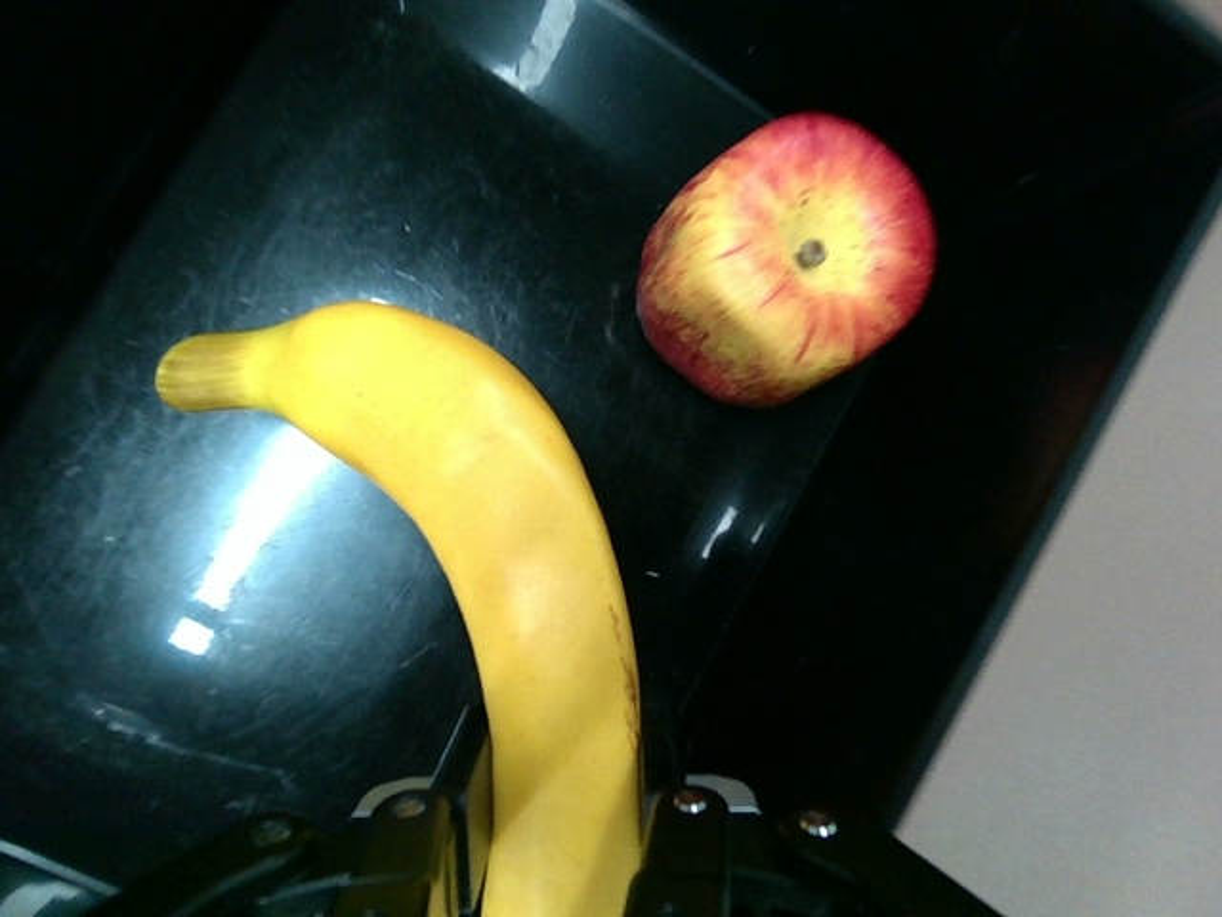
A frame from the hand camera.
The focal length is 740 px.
<question>In this image, is the apple at (787, 262) narrower than 4 centimeters?</question>
<answer>No</answer>
